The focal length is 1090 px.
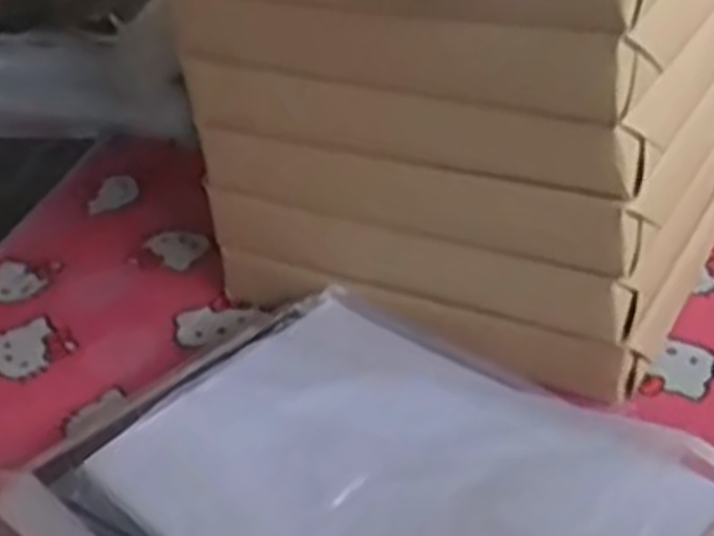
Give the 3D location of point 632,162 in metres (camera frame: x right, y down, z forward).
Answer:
(0.191, -0.073, 0.749)

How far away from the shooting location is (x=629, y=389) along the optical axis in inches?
33.22

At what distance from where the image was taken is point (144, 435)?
2.683ft

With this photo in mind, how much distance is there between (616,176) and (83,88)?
811mm

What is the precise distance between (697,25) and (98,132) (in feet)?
2.645

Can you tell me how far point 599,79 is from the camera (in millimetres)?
709

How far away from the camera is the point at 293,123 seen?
893mm

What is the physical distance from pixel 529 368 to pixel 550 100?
0.807 feet

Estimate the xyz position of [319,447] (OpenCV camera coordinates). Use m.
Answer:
(-0.027, 0.127, 0.783)

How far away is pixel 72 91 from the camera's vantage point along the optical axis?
4.475 feet

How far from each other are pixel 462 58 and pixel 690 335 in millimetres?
331

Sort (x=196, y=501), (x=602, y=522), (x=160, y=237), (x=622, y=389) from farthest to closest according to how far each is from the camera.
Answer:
1. (x=160, y=237)
2. (x=622, y=389)
3. (x=196, y=501)
4. (x=602, y=522)

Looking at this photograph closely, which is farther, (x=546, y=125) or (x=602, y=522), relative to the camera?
(x=546, y=125)

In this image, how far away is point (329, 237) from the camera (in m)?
0.938

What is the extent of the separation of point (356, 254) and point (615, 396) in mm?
246

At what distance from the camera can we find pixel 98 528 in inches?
30.01

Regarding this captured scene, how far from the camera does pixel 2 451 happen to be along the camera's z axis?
0.914m

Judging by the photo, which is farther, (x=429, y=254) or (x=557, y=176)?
(x=429, y=254)

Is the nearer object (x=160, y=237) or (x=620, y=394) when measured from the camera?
(x=620, y=394)

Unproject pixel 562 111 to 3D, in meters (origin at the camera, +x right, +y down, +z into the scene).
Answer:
(0.140, -0.107, 0.739)

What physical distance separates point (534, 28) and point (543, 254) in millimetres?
189

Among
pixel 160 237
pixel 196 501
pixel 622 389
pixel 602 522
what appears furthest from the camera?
pixel 160 237

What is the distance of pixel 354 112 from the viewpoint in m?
0.859
